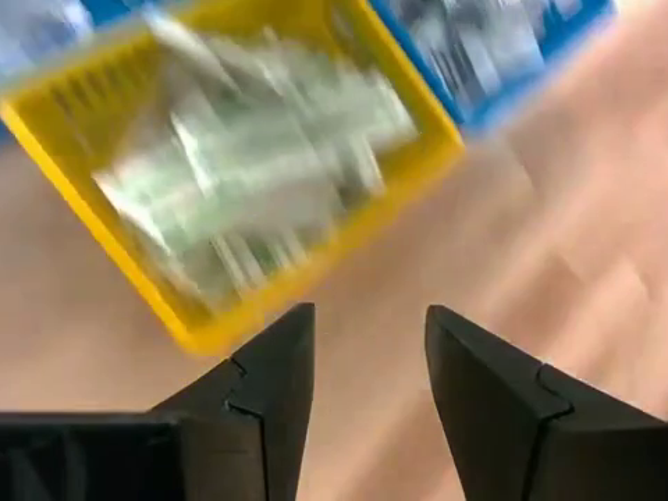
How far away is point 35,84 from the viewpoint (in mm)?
152

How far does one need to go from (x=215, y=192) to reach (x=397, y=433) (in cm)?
15.9

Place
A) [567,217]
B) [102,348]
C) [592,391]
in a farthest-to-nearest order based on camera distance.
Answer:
[567,217]
[102,348]
[592,391]

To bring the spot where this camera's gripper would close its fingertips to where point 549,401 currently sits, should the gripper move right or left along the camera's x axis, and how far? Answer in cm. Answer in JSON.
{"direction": "right", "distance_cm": 2.0}

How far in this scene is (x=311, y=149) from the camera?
175 millimetres

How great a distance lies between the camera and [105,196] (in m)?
0.163

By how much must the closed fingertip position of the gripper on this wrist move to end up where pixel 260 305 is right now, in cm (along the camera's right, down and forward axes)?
(-3.8, 0.1, 6.2)

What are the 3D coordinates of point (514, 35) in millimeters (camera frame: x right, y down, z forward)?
(103, -123, 257)

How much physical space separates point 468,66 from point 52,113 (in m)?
0.208

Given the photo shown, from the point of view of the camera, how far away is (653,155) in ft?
1.148

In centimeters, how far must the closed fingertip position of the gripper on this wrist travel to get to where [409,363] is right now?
14.8

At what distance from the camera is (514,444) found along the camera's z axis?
6.6 centimetres

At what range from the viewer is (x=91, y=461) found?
0.035 m

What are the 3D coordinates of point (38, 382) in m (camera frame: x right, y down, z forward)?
(-0.124, 0.055, 0.187)

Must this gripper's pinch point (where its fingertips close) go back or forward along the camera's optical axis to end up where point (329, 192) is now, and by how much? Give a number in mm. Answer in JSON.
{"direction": "forward", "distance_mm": 69}

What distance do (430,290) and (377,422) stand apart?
7.9 centimetres

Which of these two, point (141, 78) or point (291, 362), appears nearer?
point (291, 362)

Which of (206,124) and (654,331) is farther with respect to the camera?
(654,331)

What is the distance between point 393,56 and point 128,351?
18.0cm

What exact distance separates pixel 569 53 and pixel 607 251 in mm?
139

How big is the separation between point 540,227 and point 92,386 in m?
0.273

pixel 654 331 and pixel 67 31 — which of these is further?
pixel 654 331

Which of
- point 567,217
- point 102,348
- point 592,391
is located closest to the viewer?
point 592,391

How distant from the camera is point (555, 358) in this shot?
0.931ft

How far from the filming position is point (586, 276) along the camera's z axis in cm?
30.4

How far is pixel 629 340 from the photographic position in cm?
30.9

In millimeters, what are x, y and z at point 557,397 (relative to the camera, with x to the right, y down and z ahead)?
(31, 21, 63)
